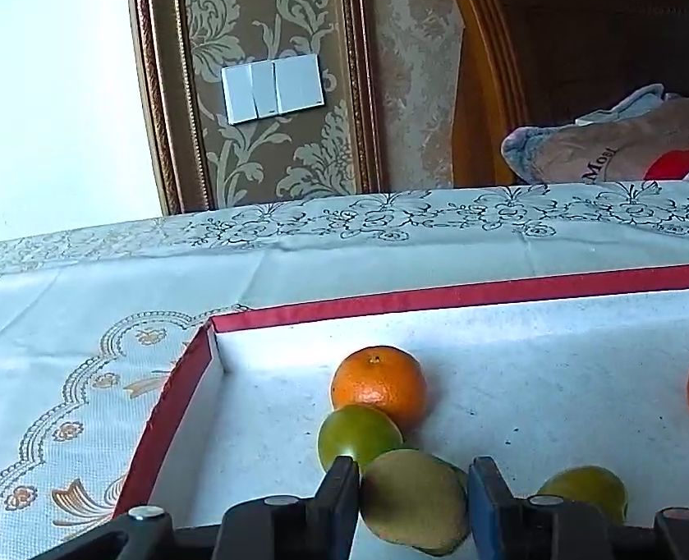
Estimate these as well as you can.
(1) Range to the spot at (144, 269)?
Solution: 20.1 inches
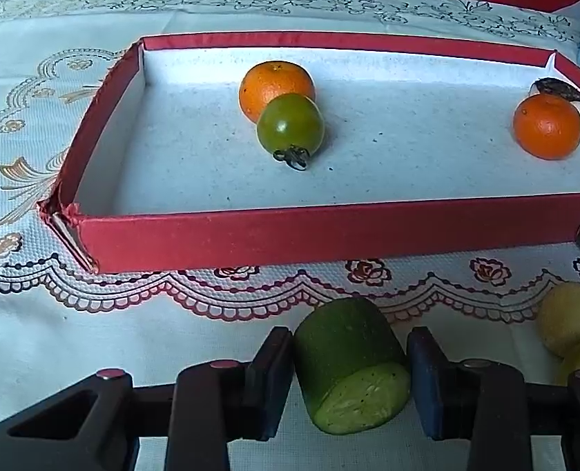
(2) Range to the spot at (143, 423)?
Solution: 3.8 inches
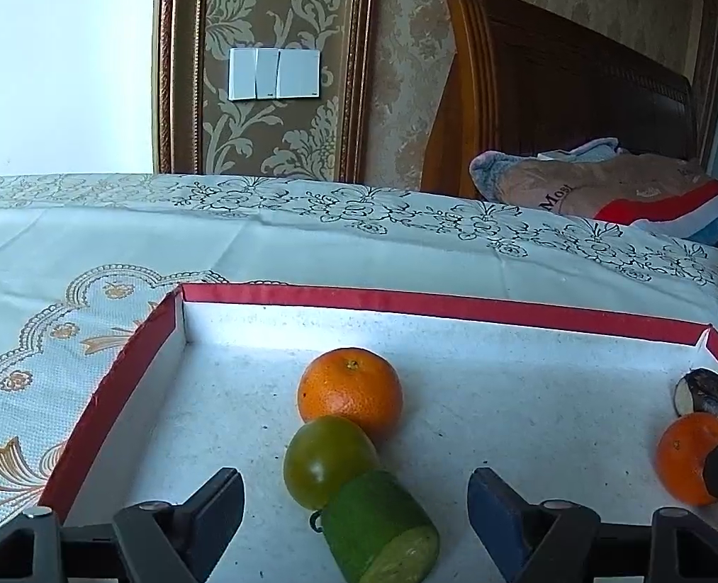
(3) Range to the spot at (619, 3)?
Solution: 60.9 inches
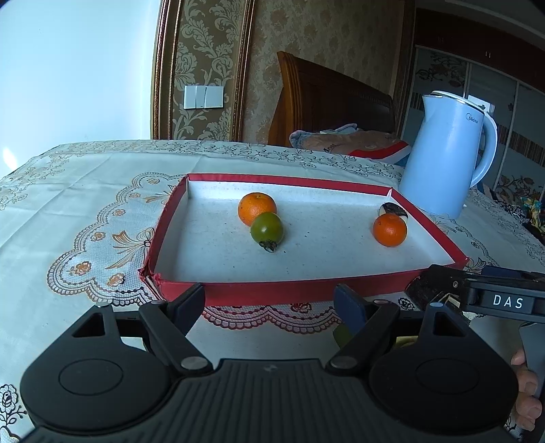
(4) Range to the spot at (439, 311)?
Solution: 3.1 inches
